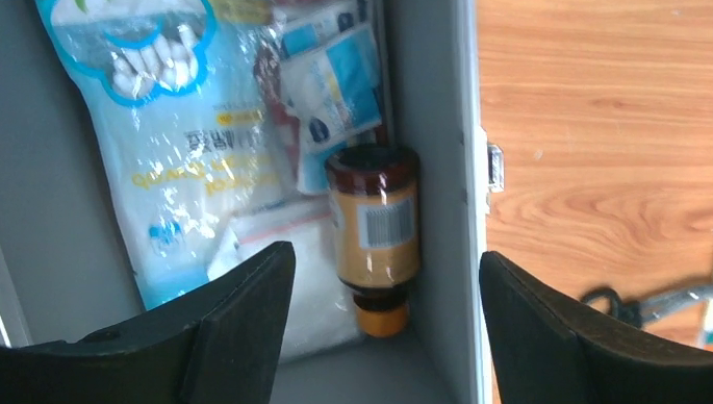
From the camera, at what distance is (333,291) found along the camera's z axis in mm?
242

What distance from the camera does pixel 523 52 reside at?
26.2 centimetres

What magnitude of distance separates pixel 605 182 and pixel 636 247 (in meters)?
0.059

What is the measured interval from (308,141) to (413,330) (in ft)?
0.426

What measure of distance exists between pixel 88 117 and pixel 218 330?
17.2cm

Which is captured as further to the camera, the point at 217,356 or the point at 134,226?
the point at 134,226

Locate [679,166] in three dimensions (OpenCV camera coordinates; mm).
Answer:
(225, -25, 296)

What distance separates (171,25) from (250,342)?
0.138 m

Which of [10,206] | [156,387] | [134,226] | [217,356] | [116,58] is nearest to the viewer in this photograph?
[156,387]

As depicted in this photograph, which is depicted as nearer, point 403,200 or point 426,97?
point 426,97

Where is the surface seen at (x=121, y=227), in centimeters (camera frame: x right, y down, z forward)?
(-11.2, 1.2, 22.1)

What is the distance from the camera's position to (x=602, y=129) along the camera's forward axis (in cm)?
28.1

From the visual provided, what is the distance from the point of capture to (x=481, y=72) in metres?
0.261

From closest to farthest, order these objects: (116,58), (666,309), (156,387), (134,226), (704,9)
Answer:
1. (156,387)
2. (116,58)
3. (134,226)
4. (704,9)
5. (666,309)

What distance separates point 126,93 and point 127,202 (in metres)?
0.052

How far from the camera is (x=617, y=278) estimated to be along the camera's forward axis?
31.2cm

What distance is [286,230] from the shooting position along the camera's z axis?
0.754 ft

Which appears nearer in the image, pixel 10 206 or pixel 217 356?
pixel 217 356

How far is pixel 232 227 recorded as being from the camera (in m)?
0.226

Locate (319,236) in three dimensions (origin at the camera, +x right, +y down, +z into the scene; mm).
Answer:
(-19, 18, 233)

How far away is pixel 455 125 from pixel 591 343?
3.92 inches

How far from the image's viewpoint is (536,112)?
27.2 cm

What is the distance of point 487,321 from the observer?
0.435ft
